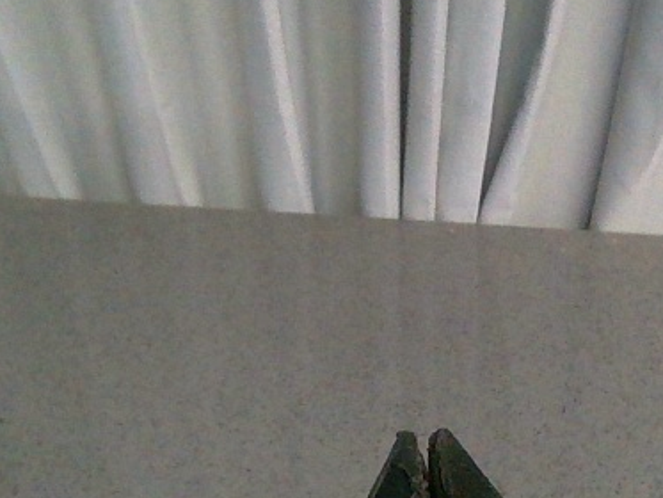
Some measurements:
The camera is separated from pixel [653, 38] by 517 mm.
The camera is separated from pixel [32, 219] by 703 mm.
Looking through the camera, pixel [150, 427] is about 427 mm away.
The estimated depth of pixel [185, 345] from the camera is 502 mm.
